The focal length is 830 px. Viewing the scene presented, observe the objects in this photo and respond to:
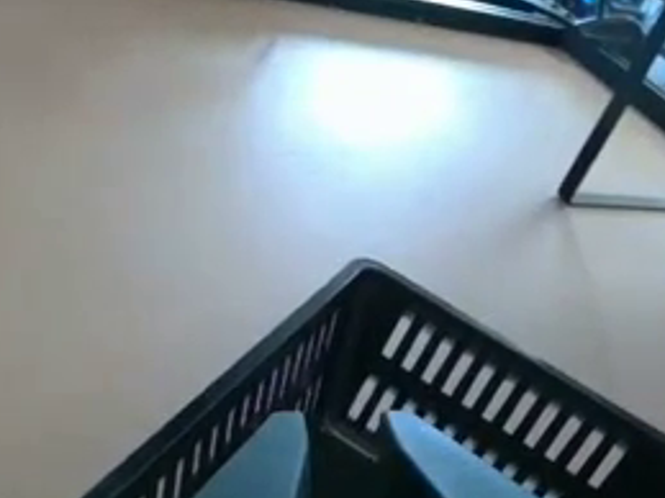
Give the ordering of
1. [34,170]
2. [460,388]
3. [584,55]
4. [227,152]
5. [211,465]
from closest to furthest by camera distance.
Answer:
1. [211,465]
2. [460,388]
3. [34,170]
4. [227,152]
5. [584,55]

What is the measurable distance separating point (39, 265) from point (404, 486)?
214 millimetres

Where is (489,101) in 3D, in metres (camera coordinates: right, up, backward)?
(0.101, 0.095, -0.563)

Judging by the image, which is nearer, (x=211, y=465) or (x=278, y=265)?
(x=211, y=465)

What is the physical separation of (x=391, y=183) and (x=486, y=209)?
5.1cm

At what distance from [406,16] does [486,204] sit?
255 millimetres

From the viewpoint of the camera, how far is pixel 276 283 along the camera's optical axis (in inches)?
12.41

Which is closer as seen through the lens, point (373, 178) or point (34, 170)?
point (34, 170)

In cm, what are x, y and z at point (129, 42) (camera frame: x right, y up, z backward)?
(-10.6, 10.7, -44.3)

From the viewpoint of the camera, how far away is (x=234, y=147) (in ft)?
1.286

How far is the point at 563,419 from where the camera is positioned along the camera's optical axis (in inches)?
9.10

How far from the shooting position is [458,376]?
0.268 metres

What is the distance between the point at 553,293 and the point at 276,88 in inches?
7.34

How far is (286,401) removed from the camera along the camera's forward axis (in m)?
0.219

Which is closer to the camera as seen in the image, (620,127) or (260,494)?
(260,494)

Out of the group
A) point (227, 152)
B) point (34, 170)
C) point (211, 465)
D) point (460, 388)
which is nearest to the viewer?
point (211, 465)

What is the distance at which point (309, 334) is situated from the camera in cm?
21.9

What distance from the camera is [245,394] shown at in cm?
19.0

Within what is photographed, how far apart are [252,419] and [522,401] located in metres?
0.097

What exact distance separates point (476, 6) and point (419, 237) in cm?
35.9

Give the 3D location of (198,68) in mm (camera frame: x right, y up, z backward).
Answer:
(-71, 95, -449)

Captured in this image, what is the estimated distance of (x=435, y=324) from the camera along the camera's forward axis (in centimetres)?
24.1

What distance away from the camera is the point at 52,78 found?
384 millimetres
